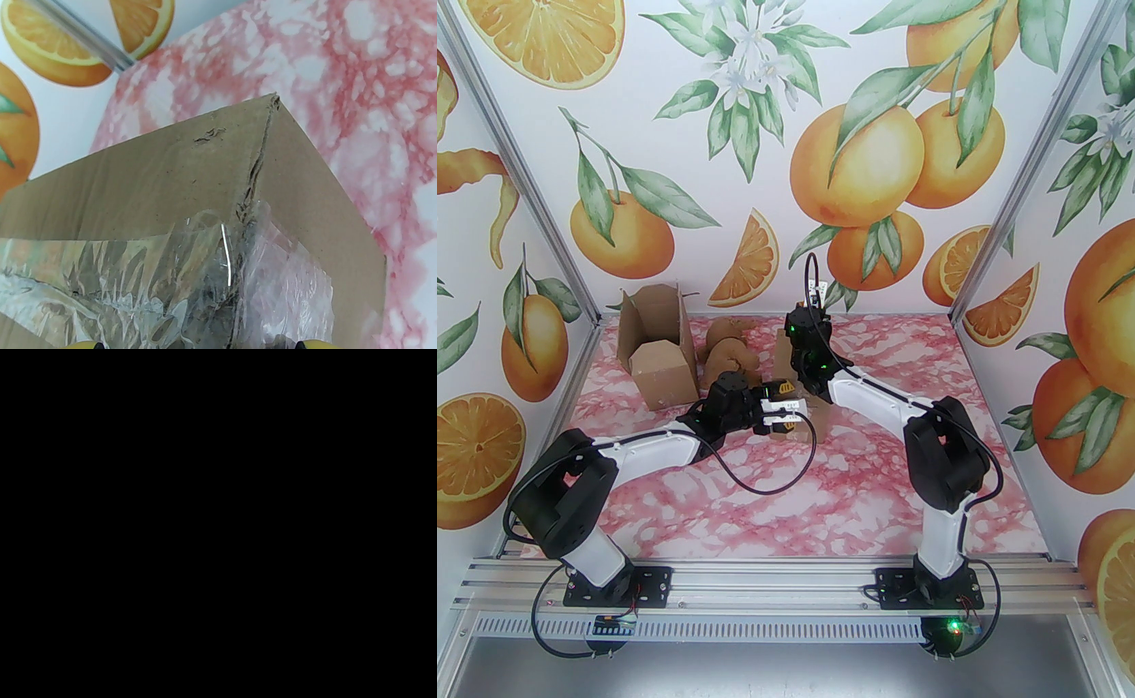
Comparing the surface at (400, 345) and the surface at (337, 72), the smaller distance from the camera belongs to the surface at (400, 345).
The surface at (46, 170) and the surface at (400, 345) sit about 0.550m from each other.
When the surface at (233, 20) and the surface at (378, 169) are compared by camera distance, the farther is the surface at (233, 20).
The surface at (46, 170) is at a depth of 0.529m.
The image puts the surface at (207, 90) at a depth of 0.444m.
